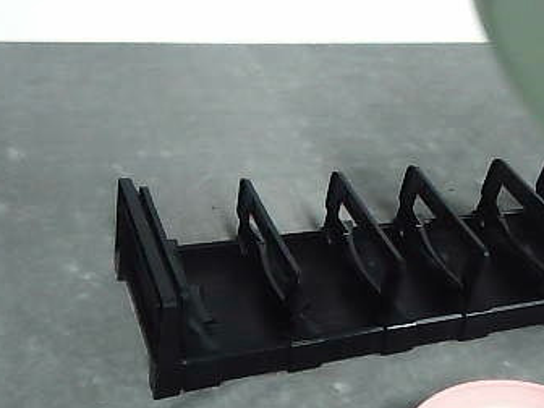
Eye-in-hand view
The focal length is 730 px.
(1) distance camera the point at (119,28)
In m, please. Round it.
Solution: 0.78 m
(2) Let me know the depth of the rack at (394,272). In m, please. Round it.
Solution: 0.46 m
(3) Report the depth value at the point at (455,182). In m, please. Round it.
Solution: 0.68 m
